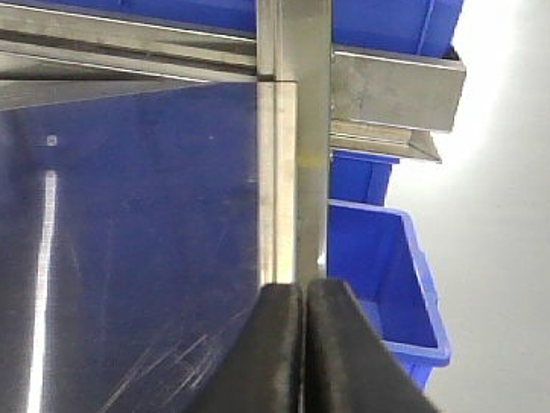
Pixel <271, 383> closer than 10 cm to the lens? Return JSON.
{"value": true}

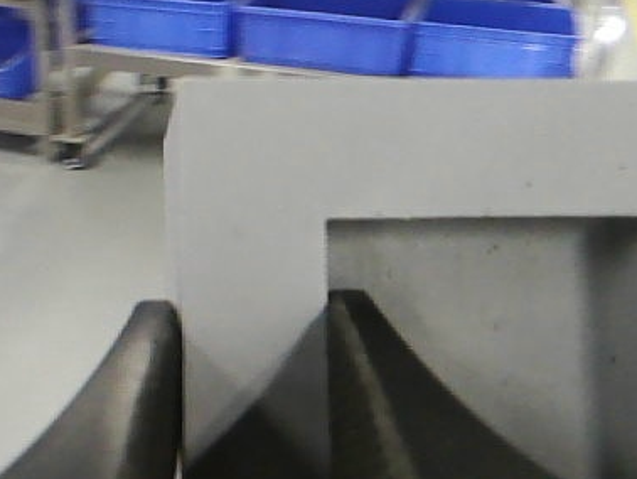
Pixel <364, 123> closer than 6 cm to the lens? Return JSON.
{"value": false}

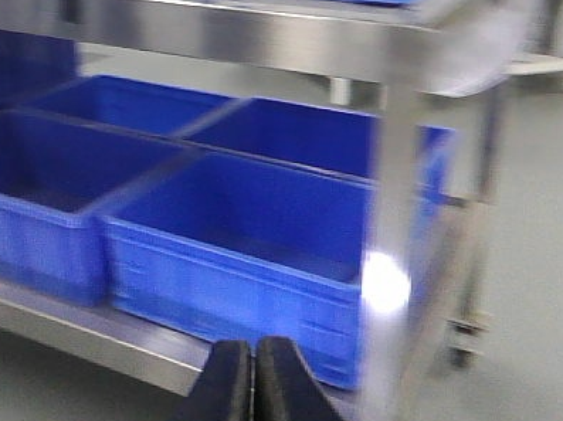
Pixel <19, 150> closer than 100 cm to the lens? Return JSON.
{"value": false}

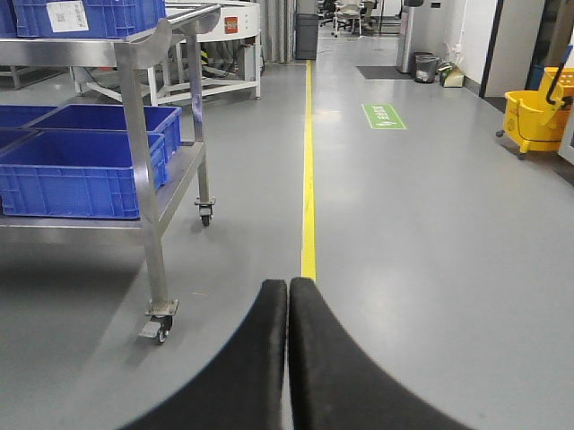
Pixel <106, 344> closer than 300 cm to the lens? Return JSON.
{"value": true}

